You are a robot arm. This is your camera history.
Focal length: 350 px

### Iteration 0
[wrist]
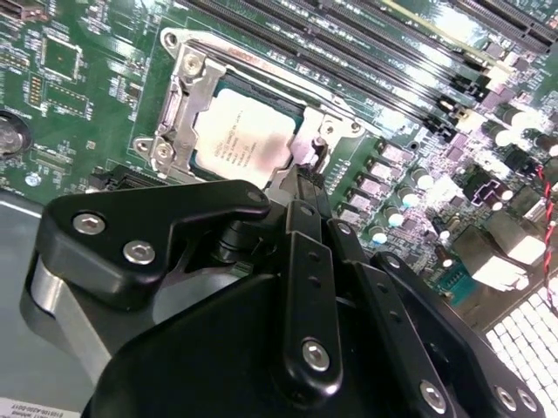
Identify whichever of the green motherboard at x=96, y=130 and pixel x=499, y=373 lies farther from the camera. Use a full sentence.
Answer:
Of the green motherboard at x=96, y=130 and pixel x=499, y=373, the one farther from the camera is the green motherboard at x=96, y=130.
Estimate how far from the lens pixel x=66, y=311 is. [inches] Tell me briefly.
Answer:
The camera's distance to pixel x=66, y=311 comes out to 2.8 in.
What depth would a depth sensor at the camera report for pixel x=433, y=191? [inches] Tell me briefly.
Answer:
The range from the camera to pixel x=433, y=191 is 7.4 in.
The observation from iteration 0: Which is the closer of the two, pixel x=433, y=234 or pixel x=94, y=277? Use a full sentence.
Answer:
Of pixel x=433, y=234 and pixel x=94, y=277, nearest the camera position is pixel x=94, y=277.

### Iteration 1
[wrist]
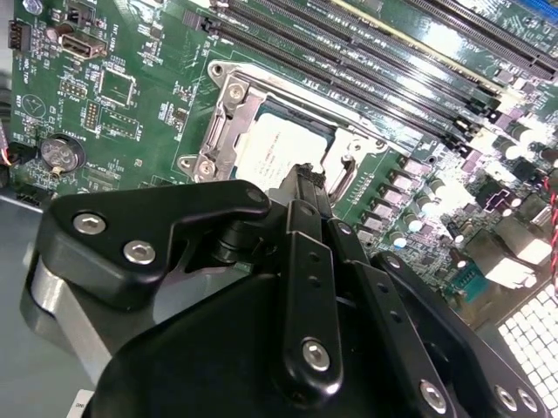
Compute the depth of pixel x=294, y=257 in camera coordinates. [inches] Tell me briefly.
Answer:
The z-distance from the camera to pixel x=294, y=257 is 3.6 in.
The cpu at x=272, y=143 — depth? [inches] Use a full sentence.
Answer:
The camera's distance to the cpu at x=272, y=143 comes out to 7.2 in.
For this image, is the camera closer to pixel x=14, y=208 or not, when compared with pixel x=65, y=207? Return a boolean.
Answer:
false
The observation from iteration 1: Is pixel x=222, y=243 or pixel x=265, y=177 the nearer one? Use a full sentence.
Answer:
Measured from the camera, the closer of pixel x=222, y=243 and pixel x=265, y=177 is pixel x=222, y=243.
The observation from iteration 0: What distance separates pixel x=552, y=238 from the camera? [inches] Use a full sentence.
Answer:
The estimated depth of pixel x=552, y=238 from the camera is 6.8 in.
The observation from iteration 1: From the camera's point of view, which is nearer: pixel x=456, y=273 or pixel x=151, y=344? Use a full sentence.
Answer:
Of pixel x=456, y=273 and pixel x=151, y=344, the lower depth value goes to pixel x=151, y=344.
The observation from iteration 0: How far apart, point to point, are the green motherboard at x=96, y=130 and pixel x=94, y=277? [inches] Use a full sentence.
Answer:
Between the green motherboard at x=96, y=130 and pixel x=94, y=277, the distance is 5.2 in.
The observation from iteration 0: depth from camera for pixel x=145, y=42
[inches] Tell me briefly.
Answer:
Measured from the camera, pixel x=145, y=42 is 6.0 in away.
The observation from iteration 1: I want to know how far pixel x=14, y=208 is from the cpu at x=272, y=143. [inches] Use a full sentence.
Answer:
The distance separating pixel x=14, y=208 and the cpu at x=272, y=143 is roughly 6.3 in.
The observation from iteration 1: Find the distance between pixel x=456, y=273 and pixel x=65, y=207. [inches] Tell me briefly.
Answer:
The straight-line distance between pixel x=456, y=273 and pixel x=65, y=207 is 9.5 in.
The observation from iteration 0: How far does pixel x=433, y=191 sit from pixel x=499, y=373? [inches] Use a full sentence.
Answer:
Pixel x=433, y=191 lies at a distance from pixel x=499, y=373 of about 4.6 in.
